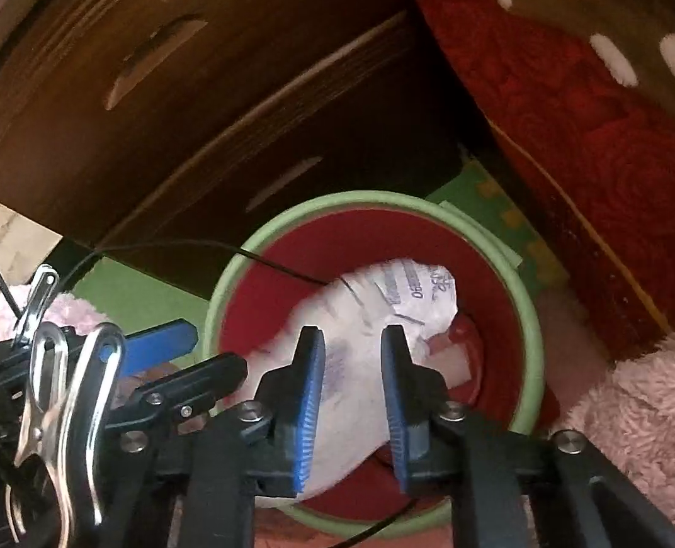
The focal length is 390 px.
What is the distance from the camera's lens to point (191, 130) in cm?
29.5

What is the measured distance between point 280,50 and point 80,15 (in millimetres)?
161

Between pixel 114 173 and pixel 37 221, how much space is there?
0.10 meters

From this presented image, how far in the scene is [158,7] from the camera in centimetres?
19.2

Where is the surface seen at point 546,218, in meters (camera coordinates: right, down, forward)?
(0.206, -0.051, 0.338)

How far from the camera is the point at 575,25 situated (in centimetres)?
13.2

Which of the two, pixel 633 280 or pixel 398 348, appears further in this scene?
pixel 633 280

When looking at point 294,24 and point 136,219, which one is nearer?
point 294,24

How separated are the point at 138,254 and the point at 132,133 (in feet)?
0.53

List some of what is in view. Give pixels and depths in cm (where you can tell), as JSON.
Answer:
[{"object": "wooden drawers", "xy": [179, 23], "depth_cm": 21.0}, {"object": "bag", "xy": [393, 301]}]

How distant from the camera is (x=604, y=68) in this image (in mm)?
136

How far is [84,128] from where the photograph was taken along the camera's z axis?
0.782 ft

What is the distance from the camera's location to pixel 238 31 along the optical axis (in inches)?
9.34

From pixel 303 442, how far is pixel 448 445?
31 mm

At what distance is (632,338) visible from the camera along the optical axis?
26.8 centimetres

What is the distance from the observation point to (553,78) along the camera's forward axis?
0.18m

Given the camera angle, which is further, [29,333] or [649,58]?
[29,333]

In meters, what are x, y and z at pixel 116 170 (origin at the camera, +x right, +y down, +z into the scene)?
(-0.194, -0.085, 0.289)
